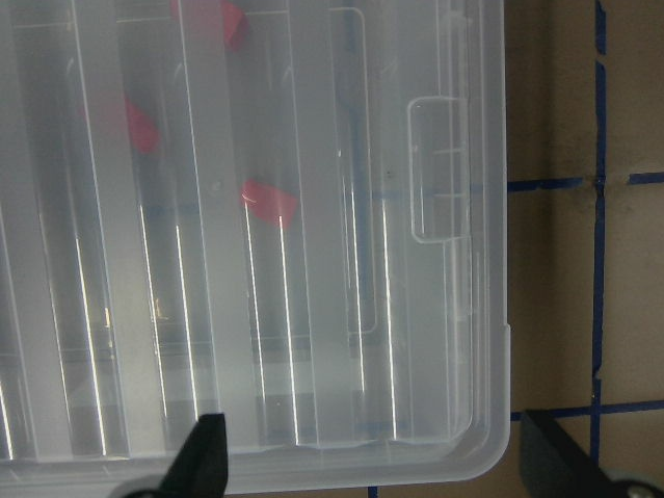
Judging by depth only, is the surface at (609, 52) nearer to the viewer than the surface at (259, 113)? no
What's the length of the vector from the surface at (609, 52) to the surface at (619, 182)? Approximately 124 mm.
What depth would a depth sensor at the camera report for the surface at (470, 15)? Estimated at 290 mm.
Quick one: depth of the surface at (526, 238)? About 475 mm.
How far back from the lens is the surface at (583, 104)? 456 mm.
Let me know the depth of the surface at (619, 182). It's roughly 468 mm from the lens.
